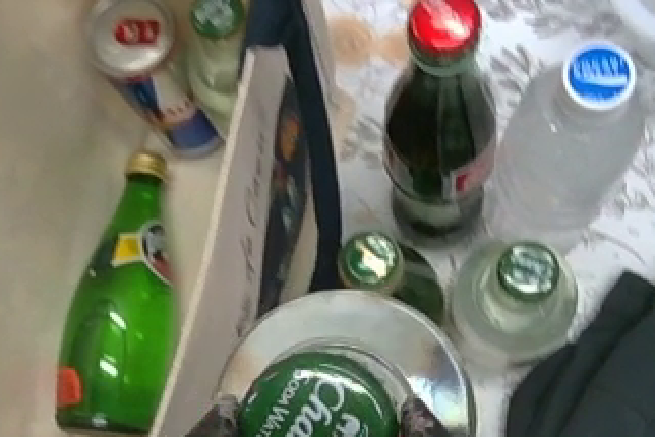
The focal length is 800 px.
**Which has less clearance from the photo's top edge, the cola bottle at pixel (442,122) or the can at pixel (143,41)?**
the can

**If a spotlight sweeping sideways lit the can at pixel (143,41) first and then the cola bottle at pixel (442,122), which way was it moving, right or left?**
right

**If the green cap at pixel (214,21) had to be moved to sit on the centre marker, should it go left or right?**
right

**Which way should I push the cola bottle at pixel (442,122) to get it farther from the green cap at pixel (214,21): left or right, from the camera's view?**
right

